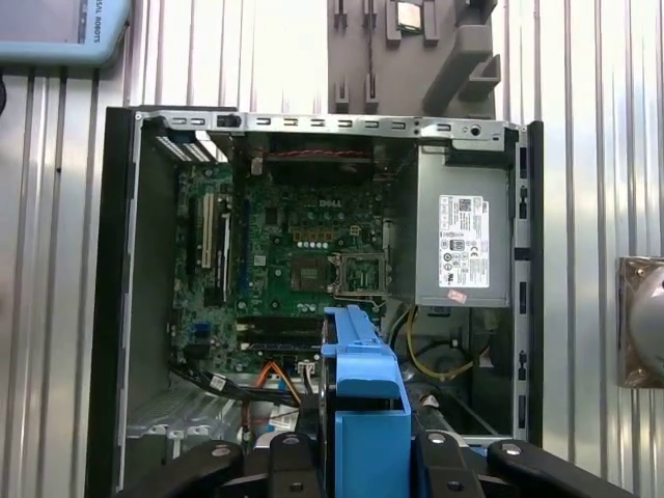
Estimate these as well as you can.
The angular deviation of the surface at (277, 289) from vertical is 89 degrees.
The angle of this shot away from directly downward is 4 degrees.
